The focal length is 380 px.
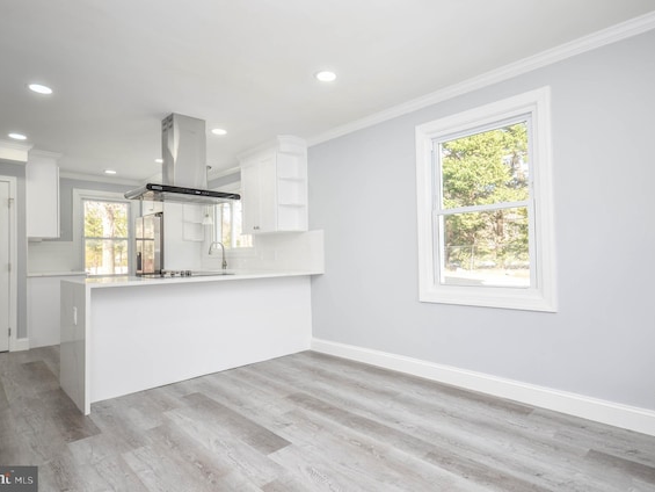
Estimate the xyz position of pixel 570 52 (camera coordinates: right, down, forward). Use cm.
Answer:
(166, -131, 258)

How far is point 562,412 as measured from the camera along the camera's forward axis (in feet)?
8.52

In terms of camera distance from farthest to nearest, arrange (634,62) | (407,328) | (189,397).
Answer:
1. (407,328)
2. (189,397)
3. (634,62)

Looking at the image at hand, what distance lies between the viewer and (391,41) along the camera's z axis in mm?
2512

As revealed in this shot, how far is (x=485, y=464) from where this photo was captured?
1.99 metres

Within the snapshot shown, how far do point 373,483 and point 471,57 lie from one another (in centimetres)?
278

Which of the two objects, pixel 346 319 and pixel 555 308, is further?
pixel 346 319

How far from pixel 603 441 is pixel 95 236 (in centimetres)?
690

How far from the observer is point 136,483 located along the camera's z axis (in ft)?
6.13

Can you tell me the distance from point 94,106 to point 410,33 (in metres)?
2.84

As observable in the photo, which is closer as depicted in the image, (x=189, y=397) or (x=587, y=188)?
(x=587, y=188)

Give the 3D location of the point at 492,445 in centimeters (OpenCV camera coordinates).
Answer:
(95, 115, 219)

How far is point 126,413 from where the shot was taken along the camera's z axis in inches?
107

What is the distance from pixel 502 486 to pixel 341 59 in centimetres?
276

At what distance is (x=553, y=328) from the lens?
2.67 m

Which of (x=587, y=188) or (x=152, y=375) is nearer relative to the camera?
(x=587, y=188)

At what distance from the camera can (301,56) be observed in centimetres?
269

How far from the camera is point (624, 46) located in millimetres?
2396

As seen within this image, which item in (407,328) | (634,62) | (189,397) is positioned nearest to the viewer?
(634,62)

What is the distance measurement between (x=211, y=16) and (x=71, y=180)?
16.9 feet

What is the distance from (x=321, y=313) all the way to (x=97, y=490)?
112 inches

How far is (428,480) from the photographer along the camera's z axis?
185 centimetres

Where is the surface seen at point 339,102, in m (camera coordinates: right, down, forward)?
(0.11, -1.32, 3.51)
